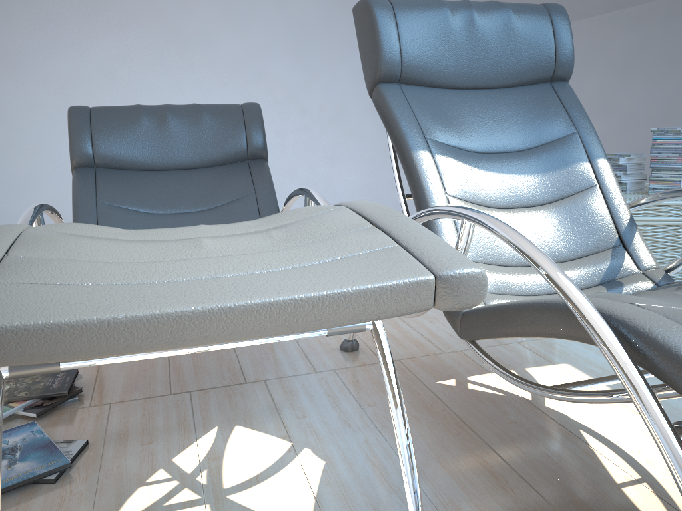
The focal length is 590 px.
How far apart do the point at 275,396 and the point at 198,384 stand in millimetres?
299

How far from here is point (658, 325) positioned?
0.90m

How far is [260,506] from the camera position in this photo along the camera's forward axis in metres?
1.37

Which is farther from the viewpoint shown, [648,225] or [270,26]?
[270,26]

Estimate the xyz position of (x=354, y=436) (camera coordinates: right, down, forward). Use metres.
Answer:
(0.04, 0.51, 1.66)

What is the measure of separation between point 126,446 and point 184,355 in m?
0.66

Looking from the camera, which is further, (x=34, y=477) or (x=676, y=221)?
(x=676, y=221)

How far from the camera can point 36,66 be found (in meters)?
3.66

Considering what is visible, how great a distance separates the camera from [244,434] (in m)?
1.68

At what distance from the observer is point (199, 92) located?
397 cm

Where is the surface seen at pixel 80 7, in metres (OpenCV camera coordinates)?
(-1.62, -1.54, 3.66)

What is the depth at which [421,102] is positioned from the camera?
1841mm

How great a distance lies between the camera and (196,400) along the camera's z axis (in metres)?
1.91

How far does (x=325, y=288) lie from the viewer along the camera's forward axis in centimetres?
65

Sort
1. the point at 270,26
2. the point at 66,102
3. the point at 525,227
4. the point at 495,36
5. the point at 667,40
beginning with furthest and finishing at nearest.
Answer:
1. the point at 270,26
2. the point at 66,102
3. the point at 667,40
4. the point at 495,36
5. the point at 525,227

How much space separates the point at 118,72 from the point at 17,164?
0.87 m

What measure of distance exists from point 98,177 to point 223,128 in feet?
1.65

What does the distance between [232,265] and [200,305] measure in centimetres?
16

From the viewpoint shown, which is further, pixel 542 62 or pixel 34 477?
pixel 542 62

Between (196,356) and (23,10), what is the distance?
266cm

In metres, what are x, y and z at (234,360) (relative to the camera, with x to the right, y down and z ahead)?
(-0.40, 0.39, 2.22)

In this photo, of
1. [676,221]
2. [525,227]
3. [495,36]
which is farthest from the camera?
[676,221]

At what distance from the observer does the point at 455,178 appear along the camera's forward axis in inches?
67.3
